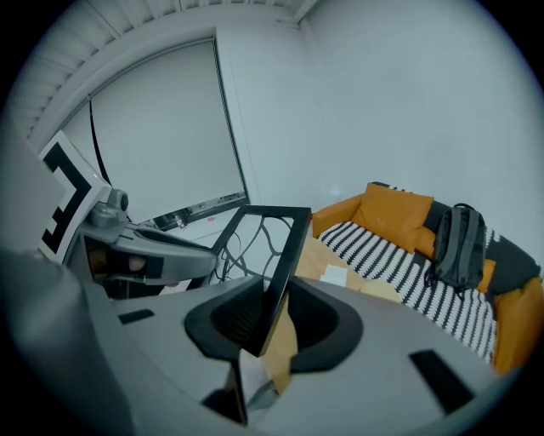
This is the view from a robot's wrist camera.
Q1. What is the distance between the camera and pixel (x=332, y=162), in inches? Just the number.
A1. 56.5

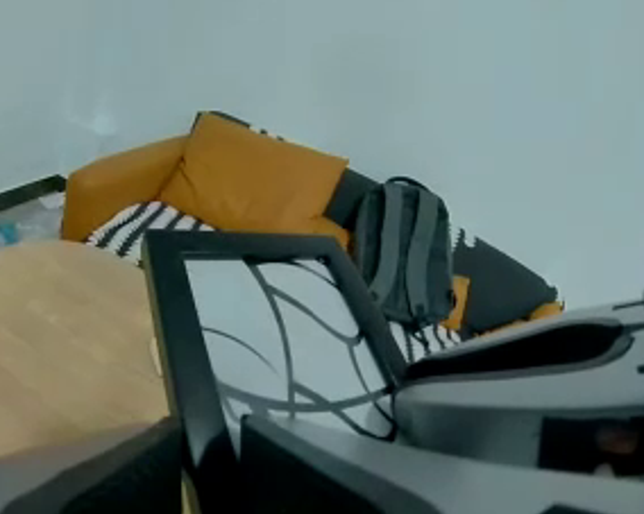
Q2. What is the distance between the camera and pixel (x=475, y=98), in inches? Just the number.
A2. 43.9

